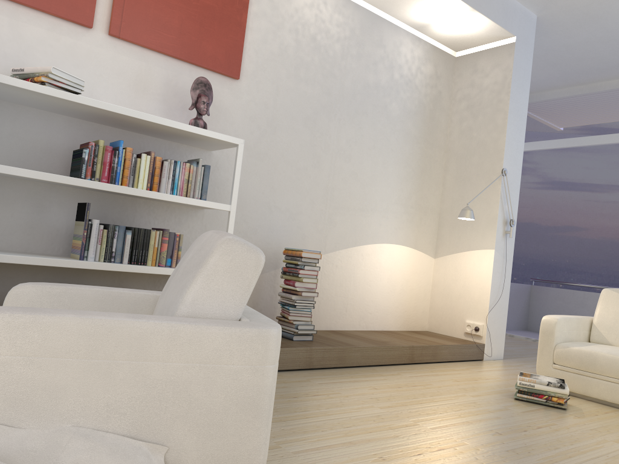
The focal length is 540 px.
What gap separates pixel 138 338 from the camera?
146 centimetres

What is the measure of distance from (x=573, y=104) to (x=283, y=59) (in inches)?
212

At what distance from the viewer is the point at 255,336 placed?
5.19 ft

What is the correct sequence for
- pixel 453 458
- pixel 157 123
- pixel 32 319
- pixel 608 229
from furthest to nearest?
pixel 608 229
pixel 157 123
pixel 453 458
pixel 32 319

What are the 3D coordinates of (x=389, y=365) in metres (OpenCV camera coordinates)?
(0.66, 1.09, 4.40)

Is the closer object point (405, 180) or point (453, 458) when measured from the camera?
point (453, 458)

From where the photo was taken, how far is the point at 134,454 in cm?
142

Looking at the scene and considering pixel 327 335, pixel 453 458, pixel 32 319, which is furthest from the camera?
pixel 327 335

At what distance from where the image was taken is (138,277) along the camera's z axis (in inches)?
147

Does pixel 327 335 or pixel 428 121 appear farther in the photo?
pixel 428 121

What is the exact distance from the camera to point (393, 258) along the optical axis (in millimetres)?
5396

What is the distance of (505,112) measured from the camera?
17.6 feet

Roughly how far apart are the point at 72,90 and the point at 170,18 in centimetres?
105

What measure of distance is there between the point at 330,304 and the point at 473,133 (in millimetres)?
2392

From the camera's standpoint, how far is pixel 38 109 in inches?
130

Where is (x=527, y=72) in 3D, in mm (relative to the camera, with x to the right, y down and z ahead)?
(2243, -1646, 5518)

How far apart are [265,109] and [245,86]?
0.82 feet

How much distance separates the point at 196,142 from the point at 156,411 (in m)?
2.61

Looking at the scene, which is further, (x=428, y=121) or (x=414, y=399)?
(x=428, y=121)

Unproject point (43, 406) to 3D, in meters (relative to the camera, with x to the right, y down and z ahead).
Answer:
(-0.69, 0.45, 1.38)

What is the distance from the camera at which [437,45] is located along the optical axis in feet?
18.7

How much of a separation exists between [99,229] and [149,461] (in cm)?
204

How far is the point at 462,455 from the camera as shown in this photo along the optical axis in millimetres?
2398
